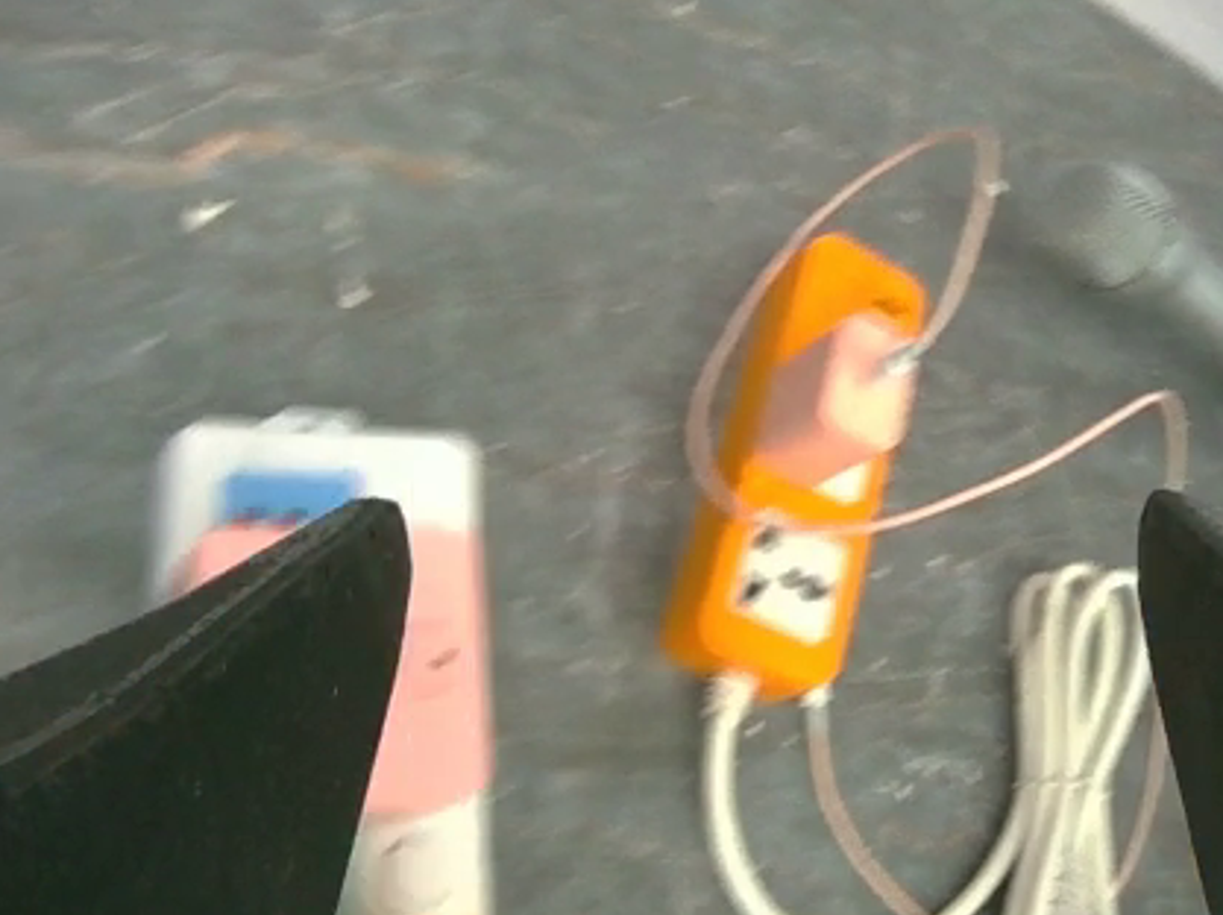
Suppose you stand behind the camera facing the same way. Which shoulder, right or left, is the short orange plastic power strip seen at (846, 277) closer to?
right
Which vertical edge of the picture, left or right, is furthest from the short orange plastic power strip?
left
